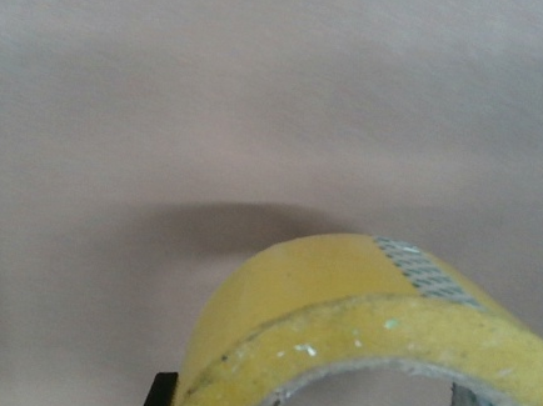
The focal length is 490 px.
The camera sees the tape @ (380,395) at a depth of 22.0 centimetres.
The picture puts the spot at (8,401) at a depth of 20.8 centimetres.
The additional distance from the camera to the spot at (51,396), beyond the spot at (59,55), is 3.9 centimetres.
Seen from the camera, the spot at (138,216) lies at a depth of 18.9 centimetres.
